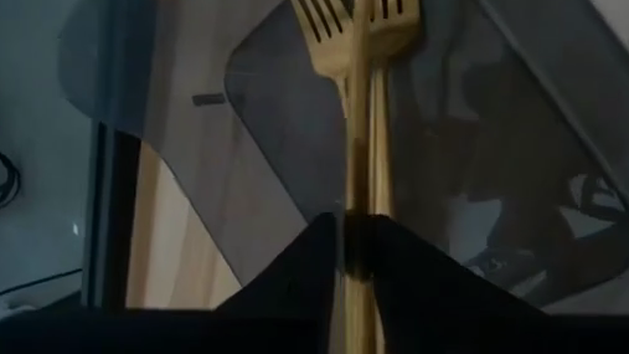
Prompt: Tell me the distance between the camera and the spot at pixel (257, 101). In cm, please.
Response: 20.4 centimeters, roughly.

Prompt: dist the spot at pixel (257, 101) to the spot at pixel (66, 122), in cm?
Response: Around 155.0 centimeters.

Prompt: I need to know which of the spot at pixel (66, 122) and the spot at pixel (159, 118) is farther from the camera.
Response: The spot at pixel (66, 122) is further away.

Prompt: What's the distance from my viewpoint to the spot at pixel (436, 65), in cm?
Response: Around 16.5 centimeters.

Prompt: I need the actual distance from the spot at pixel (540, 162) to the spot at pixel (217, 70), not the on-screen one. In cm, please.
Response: Around 15.9 centimeters.

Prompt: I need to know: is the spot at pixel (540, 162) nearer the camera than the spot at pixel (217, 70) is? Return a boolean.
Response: True

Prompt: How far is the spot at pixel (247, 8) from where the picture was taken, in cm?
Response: It's 19.7 centimeters away.

